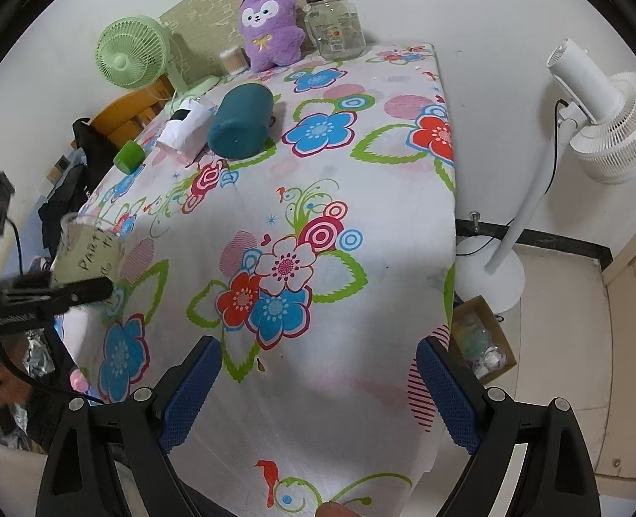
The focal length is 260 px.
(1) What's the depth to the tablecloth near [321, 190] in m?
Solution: The tablecloth near [321, 190] has a depth from the camera of 0.200 meters.
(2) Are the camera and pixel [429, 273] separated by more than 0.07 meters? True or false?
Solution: true
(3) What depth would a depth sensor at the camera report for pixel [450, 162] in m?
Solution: The photo places pixel [450, 162] at a depth of 0.185 meters.
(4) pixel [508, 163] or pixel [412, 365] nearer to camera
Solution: Comparing pixel [508, 163] with pixel [412, 365], the nearer to the camera is pixel [412, 365].
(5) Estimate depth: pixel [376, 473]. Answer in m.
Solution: From where the picture was taken, pixel [376, 473] is about 0.094 meters away.
